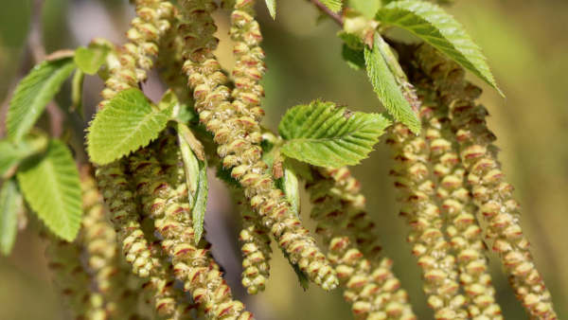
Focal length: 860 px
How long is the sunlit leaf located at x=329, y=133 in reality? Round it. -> 3cm
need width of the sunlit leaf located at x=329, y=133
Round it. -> 2cm
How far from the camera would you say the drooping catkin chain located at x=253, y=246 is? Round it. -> 23cm
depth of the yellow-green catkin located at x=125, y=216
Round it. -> 23cm
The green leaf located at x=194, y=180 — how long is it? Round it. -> 3cm
